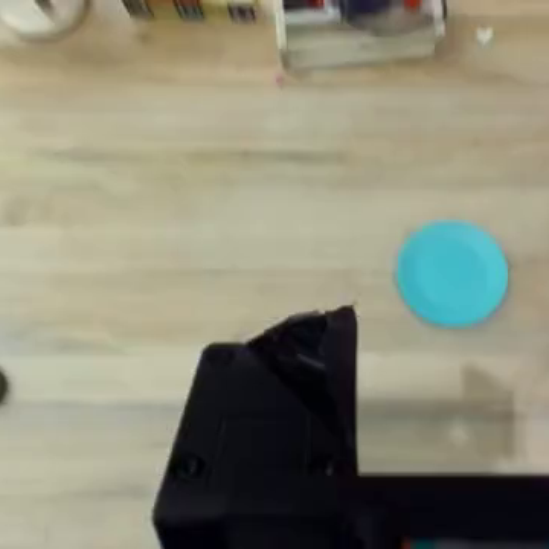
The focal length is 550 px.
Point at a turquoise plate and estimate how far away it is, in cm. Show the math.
Pixel: (452, 275)
Edge pixels: (397, 273), (508, 273)
Apparent span = 508 - 397 = 111 px
Actual span ~ 11.5 cm
Depth = focal length * actual span / apparent span = 550 * 11.5 / 111 = 57.0 cm
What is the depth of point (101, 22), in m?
0.658
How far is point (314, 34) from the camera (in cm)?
61.8
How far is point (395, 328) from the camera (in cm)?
56.7
